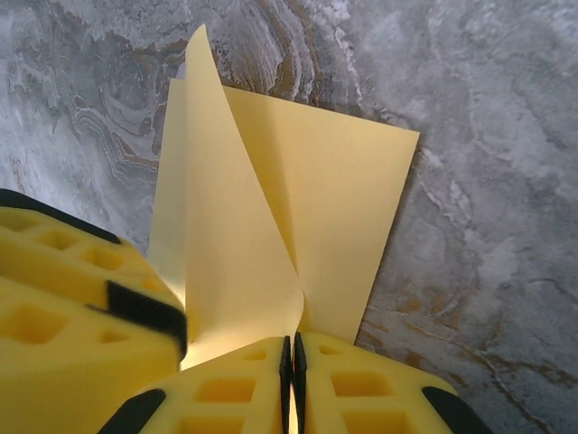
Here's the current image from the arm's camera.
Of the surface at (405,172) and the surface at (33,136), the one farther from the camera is the surface at (33,136).
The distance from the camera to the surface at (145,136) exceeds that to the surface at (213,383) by seven centimetres.
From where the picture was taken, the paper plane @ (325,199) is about nine centimetres away.
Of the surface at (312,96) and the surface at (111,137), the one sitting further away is the surface at (111,137).
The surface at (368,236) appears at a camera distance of eight centimetres.
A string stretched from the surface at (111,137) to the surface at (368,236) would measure thirteen centimetres.
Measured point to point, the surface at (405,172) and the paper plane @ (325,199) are two centimetres apart.
